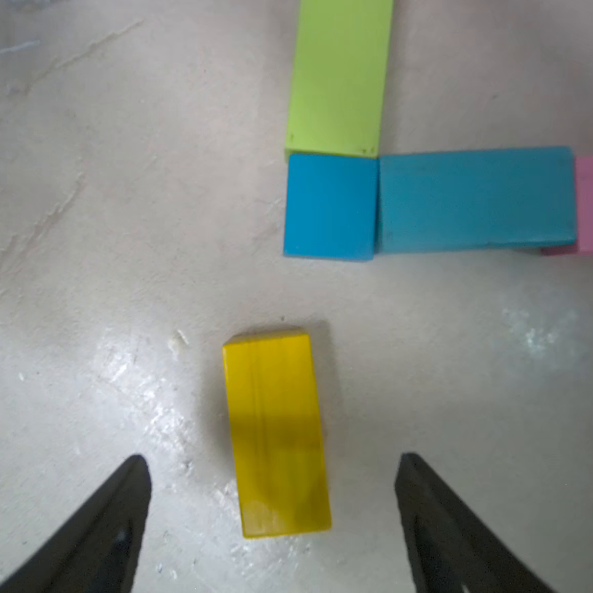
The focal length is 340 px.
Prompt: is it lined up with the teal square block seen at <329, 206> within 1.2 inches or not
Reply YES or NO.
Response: NO

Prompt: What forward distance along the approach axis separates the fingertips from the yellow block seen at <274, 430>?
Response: Approx. 0.7 inches

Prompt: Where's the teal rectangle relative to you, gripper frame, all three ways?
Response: Right: 2.5 inches; up: 2.4 inches; forward: 1.8 inches

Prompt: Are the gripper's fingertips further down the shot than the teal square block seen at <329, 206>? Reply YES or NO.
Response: YES

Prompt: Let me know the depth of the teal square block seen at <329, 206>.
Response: Approx. 4.4 inches

